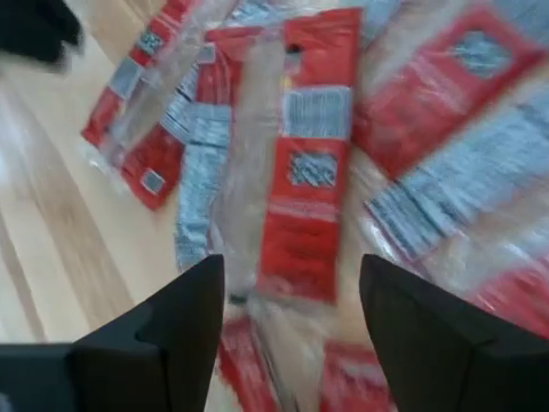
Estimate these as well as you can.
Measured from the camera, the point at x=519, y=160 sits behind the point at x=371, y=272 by 0.06m.
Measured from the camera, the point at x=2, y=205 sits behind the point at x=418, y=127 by 0.18m.
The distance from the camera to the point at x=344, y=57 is 0.18m.
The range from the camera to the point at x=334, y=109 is 0.18m.
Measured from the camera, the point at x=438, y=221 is 0.16m away.
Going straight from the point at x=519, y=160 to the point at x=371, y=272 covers 0.10m.
